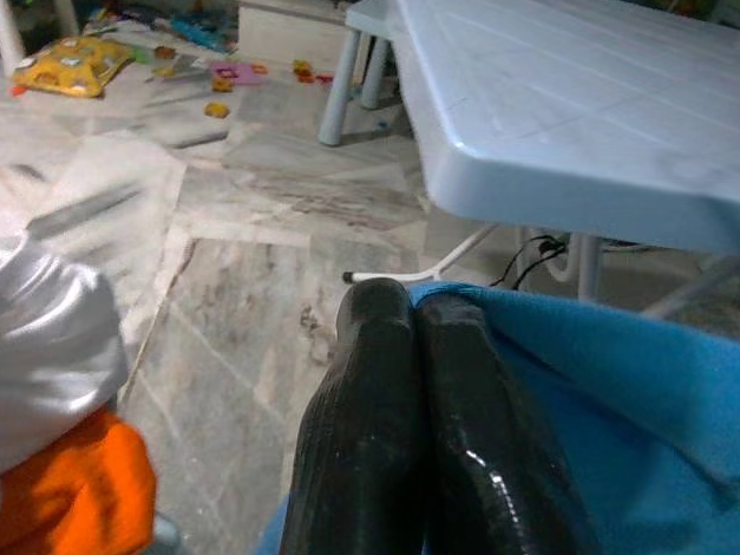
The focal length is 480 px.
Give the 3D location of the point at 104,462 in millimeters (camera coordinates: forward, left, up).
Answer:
(244, 133, -92)

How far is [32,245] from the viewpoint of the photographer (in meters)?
0.26

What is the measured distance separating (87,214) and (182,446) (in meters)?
0.71

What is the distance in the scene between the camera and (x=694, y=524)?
0.339 feet

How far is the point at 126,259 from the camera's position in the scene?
45.22 inches

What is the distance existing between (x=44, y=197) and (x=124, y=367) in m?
1.21

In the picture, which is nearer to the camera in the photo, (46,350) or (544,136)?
(46,350)

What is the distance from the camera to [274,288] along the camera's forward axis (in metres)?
1.18

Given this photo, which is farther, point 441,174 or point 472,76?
point 472,76

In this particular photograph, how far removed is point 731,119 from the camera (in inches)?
16.51

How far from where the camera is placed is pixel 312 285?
1212mm

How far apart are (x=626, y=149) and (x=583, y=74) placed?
0.514 feet

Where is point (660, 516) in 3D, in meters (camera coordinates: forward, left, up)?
(0.102, -0.062, -0.051)

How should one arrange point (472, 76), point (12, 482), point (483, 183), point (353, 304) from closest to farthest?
point (353, 304) → point (12, 482) → point (483, 183) → point (472, 76)

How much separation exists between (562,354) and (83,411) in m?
0.25

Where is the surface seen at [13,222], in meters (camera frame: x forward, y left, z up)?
(1.161, 0.846, 0.131)

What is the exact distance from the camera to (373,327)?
76 millimetres

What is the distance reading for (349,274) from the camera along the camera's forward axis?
1.24 meters

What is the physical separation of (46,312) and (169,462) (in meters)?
0.68

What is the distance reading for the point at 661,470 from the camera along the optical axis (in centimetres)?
10.0

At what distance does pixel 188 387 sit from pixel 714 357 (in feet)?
3.15

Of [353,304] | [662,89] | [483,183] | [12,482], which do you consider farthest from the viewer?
[662,89]

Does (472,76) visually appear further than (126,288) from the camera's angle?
No
